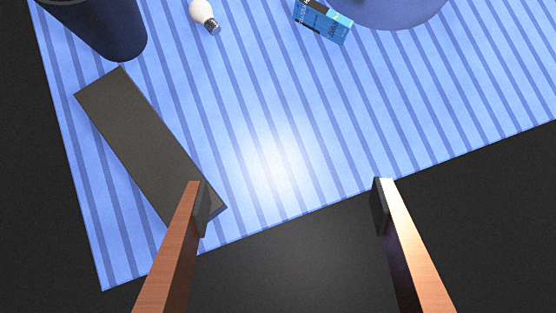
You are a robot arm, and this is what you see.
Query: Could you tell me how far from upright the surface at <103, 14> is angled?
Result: 6 deg
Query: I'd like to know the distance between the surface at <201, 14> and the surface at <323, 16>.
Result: 129 mm
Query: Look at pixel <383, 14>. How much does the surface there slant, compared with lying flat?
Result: 90 deg
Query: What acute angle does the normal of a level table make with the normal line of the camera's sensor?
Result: 13 deg
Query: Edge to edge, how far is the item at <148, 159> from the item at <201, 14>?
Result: 91 mm
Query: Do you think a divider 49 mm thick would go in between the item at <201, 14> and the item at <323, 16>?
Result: Yes
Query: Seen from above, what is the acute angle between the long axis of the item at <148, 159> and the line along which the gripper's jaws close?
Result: 53 deg
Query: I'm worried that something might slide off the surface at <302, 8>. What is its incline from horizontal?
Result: 89 deg
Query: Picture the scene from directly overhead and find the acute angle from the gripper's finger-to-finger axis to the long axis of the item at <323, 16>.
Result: 30 deg
